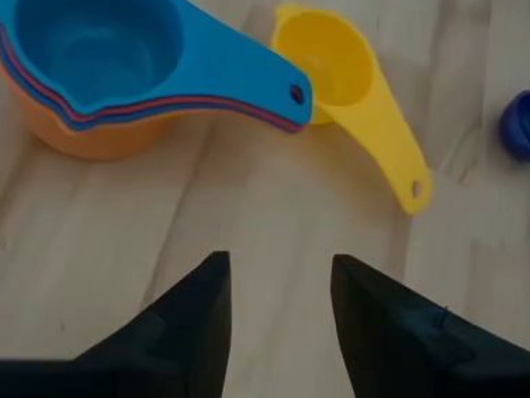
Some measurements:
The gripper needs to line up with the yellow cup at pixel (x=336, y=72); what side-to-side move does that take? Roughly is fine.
2 in right
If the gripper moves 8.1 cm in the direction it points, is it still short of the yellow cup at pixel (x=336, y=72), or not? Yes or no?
yes
